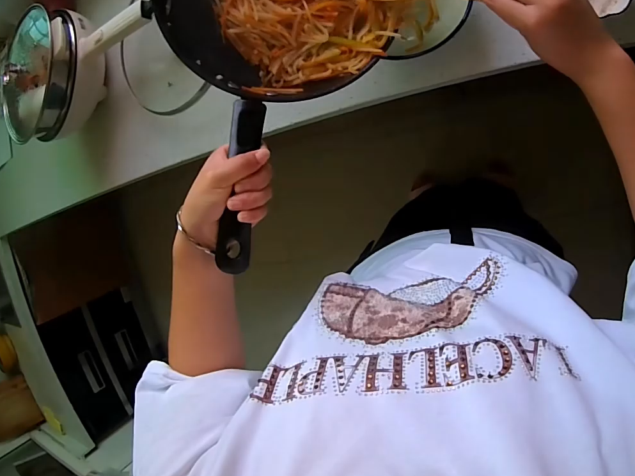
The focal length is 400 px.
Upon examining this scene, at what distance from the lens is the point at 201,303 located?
0.38 m

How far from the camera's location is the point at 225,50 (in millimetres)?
378

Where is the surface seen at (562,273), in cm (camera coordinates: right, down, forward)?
(30.7, 5.5, 43.4)

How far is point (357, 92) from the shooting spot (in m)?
0.51

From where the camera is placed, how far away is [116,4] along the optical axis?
2.465 feet

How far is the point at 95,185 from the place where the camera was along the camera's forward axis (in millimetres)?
823

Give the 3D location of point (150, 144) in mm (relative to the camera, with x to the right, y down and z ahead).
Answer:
(-337, -173, 722)

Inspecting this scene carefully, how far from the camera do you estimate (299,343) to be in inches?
12.84

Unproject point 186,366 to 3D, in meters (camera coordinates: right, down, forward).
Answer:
(-0.142, 0.139, 0.393)

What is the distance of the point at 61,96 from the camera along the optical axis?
61.3 centimetres

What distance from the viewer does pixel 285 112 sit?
56.6 cm

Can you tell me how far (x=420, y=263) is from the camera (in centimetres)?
40.1
